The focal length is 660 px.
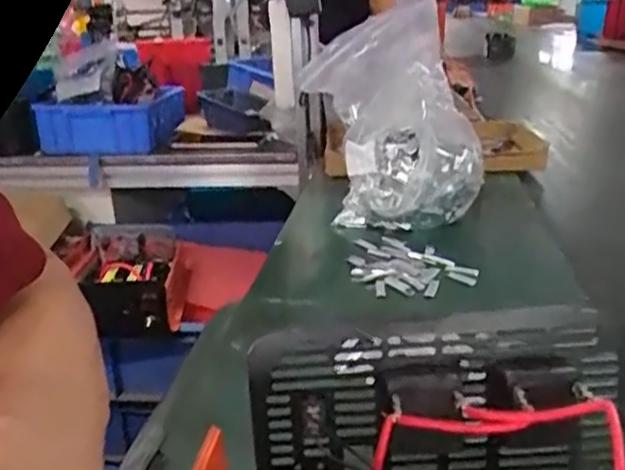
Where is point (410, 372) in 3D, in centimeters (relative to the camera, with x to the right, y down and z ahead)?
(4.8, 6.7, 32.3)

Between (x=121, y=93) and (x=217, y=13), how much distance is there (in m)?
1.093

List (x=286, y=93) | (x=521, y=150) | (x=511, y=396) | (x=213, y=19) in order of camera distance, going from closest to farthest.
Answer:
(x=511, y=396) < (x=521, y=150) < (x=286, y=93) < (x=213, y=19)

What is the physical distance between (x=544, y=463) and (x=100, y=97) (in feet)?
2.782

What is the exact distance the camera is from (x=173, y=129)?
1080mm

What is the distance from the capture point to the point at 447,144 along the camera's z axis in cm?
64.3

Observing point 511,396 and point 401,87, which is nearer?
point 511,396

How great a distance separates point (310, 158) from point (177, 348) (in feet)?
1.169

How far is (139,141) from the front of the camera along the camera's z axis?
1001 mm

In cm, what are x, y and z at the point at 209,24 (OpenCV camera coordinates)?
(-31.6, -64.8, 204.2)

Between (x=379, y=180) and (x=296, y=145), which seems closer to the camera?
(x=379, y=180)

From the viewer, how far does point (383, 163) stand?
0.652m

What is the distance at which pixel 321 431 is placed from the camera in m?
0.329

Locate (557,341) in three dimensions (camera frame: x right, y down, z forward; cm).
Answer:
(11.8, 5.1, 32.1)

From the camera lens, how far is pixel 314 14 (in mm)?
860

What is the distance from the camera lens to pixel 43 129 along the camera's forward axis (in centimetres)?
98.5

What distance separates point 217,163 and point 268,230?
14.1 cm

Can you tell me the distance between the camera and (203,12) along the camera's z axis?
79.67 inches

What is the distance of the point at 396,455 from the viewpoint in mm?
325

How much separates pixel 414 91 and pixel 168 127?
0.543 m

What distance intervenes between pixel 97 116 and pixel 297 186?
311mm

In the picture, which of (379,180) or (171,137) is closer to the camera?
(379,180)

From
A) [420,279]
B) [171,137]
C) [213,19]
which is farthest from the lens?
[213,19]
